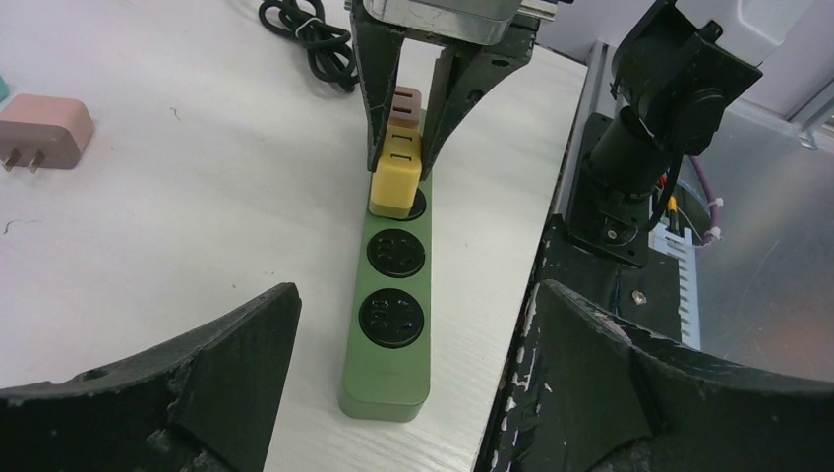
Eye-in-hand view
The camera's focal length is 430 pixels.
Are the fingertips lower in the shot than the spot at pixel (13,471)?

No

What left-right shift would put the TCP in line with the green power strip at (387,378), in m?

Left 0.017 m

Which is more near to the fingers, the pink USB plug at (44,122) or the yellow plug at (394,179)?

The yellow plug

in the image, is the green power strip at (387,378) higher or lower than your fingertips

Lower

